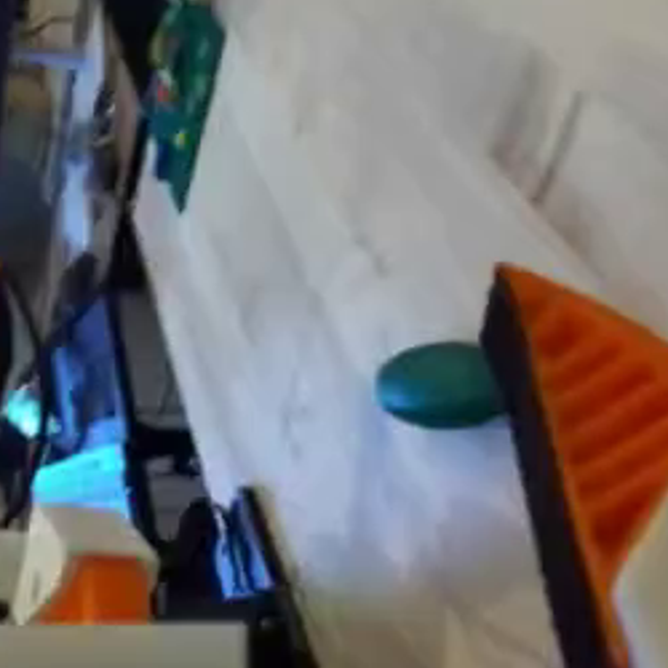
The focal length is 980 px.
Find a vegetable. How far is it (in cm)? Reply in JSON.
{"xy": [442, 380], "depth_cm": 37.3}
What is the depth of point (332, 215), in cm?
56.4
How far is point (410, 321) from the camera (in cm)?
46.4
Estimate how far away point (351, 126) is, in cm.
54.8
